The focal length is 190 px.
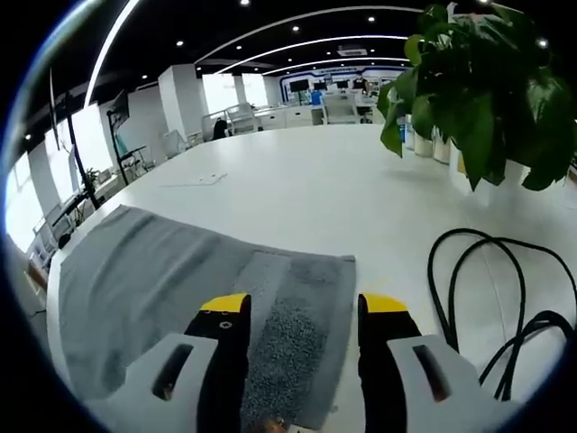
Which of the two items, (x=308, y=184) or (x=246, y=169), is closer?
(x=308, y=184)

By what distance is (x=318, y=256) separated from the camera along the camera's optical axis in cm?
17.3

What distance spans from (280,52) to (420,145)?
6312 millimetres

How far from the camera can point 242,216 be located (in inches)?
9.92

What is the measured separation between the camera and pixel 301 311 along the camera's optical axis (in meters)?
0.128

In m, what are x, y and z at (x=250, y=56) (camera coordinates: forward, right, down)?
(4.148, -1.441, -4.637)

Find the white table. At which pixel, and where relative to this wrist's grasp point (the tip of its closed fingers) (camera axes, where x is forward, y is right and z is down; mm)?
(316, 198), offset (133, 14, -73)

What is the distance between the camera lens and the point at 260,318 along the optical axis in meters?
0.126

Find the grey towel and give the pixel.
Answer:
(170, 289)

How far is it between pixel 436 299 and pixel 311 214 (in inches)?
6.58

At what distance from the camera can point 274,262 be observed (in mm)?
175

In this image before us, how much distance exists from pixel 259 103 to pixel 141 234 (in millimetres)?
6662

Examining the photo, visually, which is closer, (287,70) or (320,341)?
(320,341)

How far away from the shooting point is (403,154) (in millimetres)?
368

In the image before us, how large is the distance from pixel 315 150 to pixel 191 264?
1.278ft

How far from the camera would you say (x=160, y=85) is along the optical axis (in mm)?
3031

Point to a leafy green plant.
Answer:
(482, 90)

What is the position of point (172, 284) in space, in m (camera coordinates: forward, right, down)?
(0.159, -0.134, 0.077)

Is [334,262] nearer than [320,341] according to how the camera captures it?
No

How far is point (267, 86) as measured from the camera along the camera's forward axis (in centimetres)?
551.6
